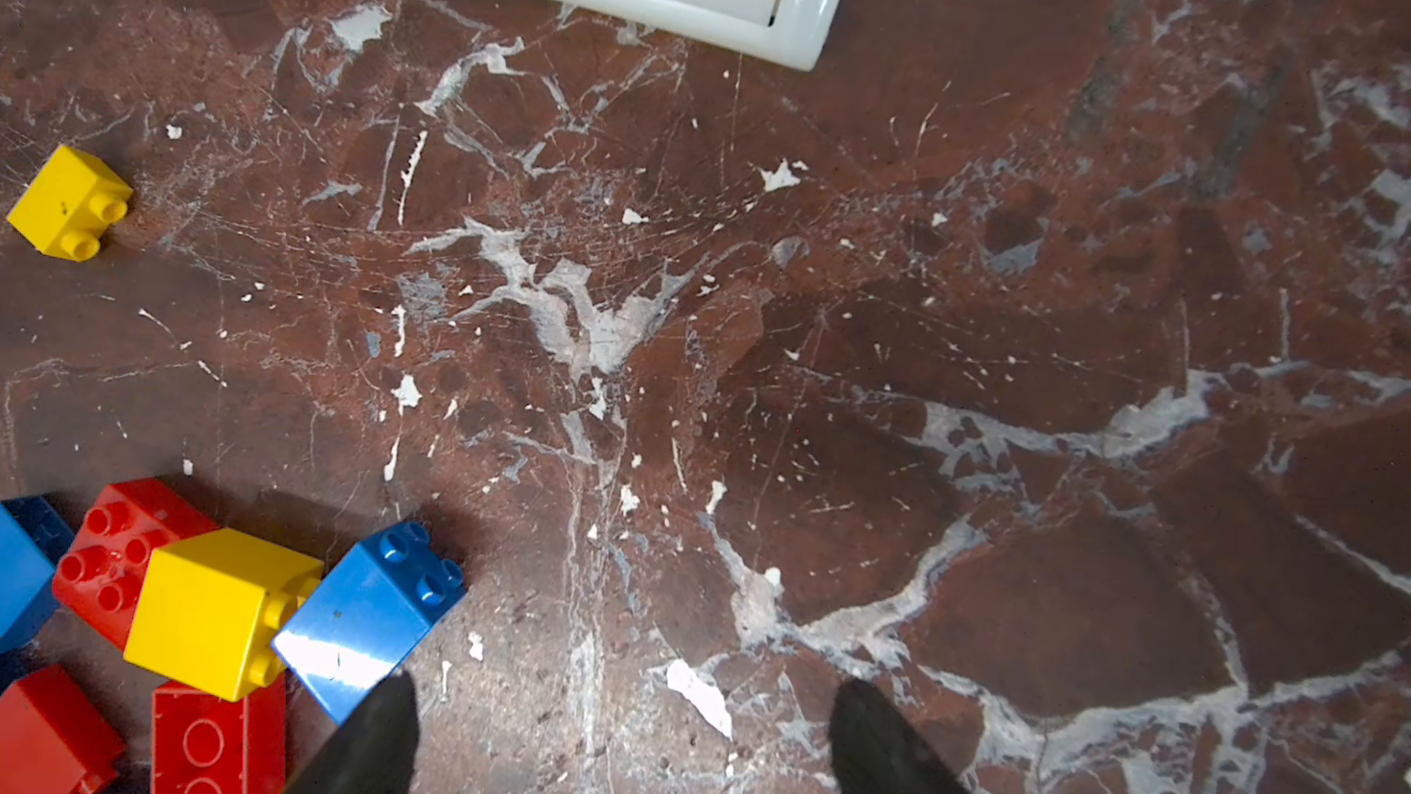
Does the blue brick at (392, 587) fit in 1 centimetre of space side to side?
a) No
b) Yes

a) No

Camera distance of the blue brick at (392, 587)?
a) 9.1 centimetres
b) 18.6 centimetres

b) 18.6 centimetres

